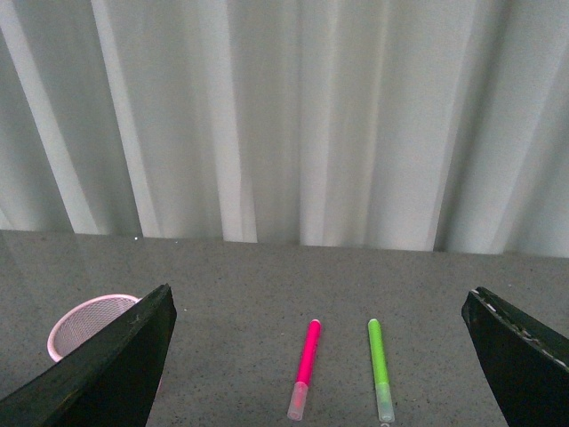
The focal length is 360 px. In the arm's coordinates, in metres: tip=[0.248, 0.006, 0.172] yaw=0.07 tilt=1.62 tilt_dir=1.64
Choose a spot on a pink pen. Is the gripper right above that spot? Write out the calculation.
Pink pen: pixel (313, 334)
Going straight down, the gripper lands: below the picture
Error right in the picture: about 0.020 m
Error up in the picture: about 0.250 m
Picture right, in the arm's axes = (cos(yaw), sin(yaw)) = (cos(0.07), sin(0.07)) = (0.998, 0.070)
Picture up, in the arm's axes = (-sin(yaw), cos(yaw)) = (-0.070, 0.998)
Move = error right * picture right + error up * picture up = 0.020 * (0.998, 0.070) + 0.250 * (-0.070, 0.998) = (0.002, 0.251) m
Target = tip + move = (0.248, 0.006) + (0.002, 0.251) = (0.250, 0.257) m
Length of the move = sqrt(0.002^2 + 0.251^2) = 0.251 m
Lined up (within 0.02 m)? 0.251 >= 0.02, so no
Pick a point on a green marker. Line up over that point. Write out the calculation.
Green marker: pixel (376, 342)
Going straight down, the gripper lands: below the picture
Error right in the picture: about 0.096 m
Error up in the picture: about 0.235 m
Picture right, in the arm's axes = (cos(yaw), sin(yaw)) = (cos(0.07), sin(0.07)) = (0.998, 0.070)
Picture up, in the arm's axes = (-sin(yaw), cos(yaw)) = (-0.070, 0.998)
Move = error right * picture right + error up * picture up = 0.096 * (0.998, 0.070) + 0.235 * (-0.070, 0.998) = (0.079, 0.241) m
Target = tip + move = (0.248, 0.006) + (0.079, 0.241) = (0.327, 0.247) m
Length of the move = sqrt(0.079^2 + 0.241^2) = 0.254 m
Lined up before moving (within 0.02 m)? 0.254 >= 0.02, so no
